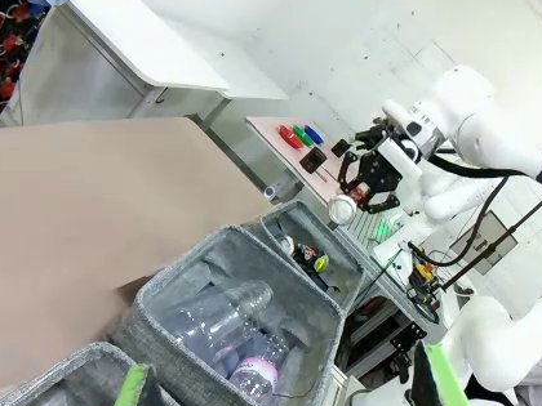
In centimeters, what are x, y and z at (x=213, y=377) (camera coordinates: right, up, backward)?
(-5.4, -16.1, -41.2)

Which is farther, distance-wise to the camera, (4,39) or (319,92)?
(319,92)

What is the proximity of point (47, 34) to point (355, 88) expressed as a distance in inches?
82.80

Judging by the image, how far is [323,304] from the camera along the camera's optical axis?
667mm

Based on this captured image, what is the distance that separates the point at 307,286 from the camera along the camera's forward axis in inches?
26.38

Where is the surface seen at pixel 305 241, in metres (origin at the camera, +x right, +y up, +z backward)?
(0.075, -0.084, -1.016)

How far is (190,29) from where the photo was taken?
95.55 inches

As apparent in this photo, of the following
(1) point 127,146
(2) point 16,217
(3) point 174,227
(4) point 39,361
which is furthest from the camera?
(1) point 127,146

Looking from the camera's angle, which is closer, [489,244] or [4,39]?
[4,39]

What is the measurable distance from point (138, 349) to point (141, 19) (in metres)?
1.354

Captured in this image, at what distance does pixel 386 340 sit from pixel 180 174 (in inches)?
64.05

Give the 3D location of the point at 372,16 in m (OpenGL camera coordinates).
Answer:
(0.701, 1.313, -3.049)

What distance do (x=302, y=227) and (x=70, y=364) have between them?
2.374ft

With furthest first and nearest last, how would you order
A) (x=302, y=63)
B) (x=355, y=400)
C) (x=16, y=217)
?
(x=302, y=63)
(x=355, y=400)
(x=16, y=217)

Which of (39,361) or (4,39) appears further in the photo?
(4,39)

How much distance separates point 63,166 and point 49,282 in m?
0.225

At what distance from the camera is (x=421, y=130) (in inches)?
29.09

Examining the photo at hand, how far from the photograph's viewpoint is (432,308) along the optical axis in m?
1.927

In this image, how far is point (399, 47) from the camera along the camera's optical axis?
3066mm

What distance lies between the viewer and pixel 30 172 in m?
0.568

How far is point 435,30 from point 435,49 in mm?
137

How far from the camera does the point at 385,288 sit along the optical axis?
6.152ft

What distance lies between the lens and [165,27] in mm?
1655
